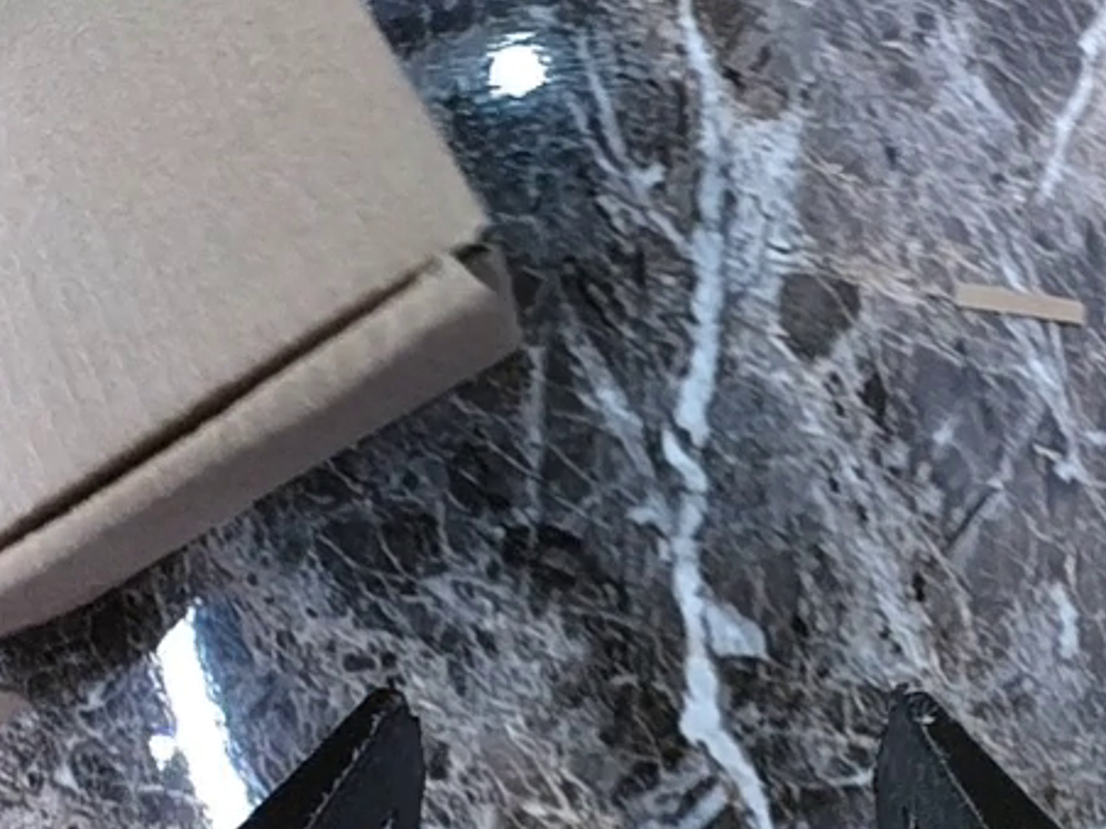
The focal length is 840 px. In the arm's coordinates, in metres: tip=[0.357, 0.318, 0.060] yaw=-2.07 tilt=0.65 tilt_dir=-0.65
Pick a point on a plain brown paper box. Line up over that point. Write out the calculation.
Plain brown paper box: at (192, 260)
Spot straight below the gripper: (626, 661)
Error right in the picture ≈ -0.052 m
Error up in the picture ≈ 0.055 m
Picture right, in the arm's axes = (cos(yaw), sin(yaw)) = (cos(-2.07), sin(-2.07)) = (-0.479, -0.878)
Picture up, in the arm's axes = (-sin(yaw), cos(yaw)) = (0.878, -0.479)
Move = error right × picture right + error up × picture up = -0.052 × (-0.479, -0.878) + 0.055 × (0.878, -0.479) = (0.073, 0.019) m
Goal = tip + move = (0.357, 0.318) + (0.073, 0.019) = (0.430, 0.337) m
Distance to move = √(0.073² + 0.019²) = 0.075 m
Already lined up (within 0.02 m)? 0.075 ≥ 0.02, so no
